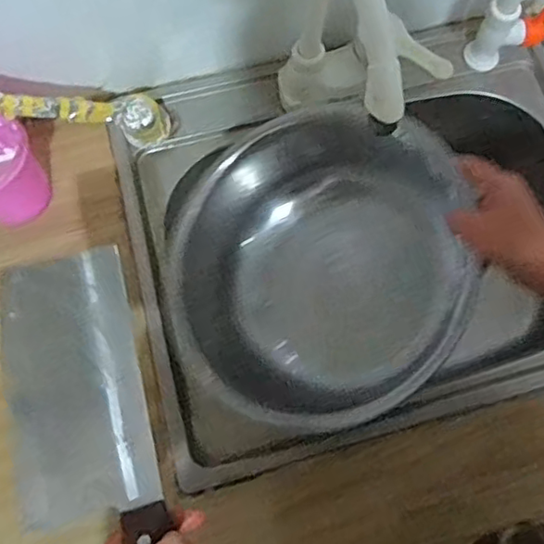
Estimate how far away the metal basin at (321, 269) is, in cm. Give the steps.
Edges: (321, 107), (321, 434)
Physical size ≈ 30.0 cm
Size in the image = 434 - 107 = 327 px
Focal length ≈ 620 px
Distance = focal length · physical size / size in the image = 620 · 30.0 / 327 = 56.9 cm
